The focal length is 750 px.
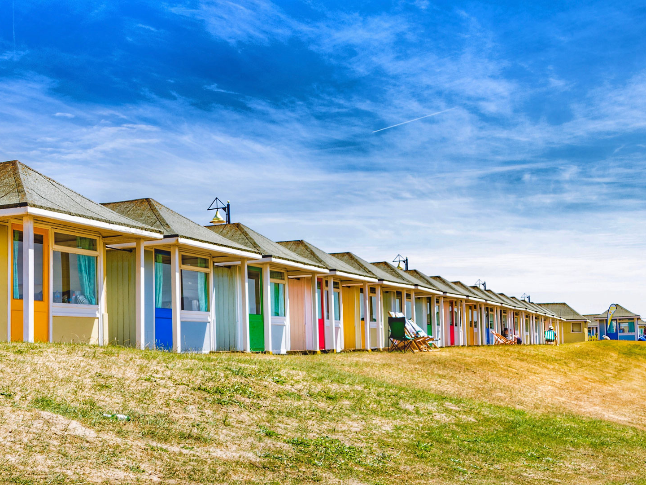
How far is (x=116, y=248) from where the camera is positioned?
16487 millimetres

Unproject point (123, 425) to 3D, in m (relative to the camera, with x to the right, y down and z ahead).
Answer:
(-2.29, 2.10, 8.63)

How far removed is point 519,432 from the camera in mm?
12434

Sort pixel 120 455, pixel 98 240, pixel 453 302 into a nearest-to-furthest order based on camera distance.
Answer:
1. pixel 120 455
2. pixel 98 240
3. pixel 453 302

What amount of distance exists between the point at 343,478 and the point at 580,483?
3.25 meters

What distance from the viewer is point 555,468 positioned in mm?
10216

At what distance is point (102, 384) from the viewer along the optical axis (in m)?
10.1

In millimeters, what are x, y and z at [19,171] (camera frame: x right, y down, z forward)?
(-5787, -1346, 14360)

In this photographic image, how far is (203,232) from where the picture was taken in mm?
18298

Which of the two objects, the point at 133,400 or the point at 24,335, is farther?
the point at 24,335

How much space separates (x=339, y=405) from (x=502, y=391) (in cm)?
664

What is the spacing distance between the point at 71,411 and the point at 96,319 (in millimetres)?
6440

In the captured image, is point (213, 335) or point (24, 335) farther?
point (213, 335)

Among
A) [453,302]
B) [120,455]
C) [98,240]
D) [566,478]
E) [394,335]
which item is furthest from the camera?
[453,302]

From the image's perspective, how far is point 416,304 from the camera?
1359 inches

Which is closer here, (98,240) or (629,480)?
(629,480)

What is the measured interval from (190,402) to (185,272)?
7621 mm

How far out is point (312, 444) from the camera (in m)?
9.37

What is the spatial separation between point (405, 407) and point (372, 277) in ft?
42.9

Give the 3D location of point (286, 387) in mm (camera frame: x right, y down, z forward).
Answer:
(-601, 2409, 12484)

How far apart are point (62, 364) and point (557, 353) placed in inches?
940

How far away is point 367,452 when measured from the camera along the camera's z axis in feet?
31.1

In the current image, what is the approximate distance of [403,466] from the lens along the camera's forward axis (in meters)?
9.08
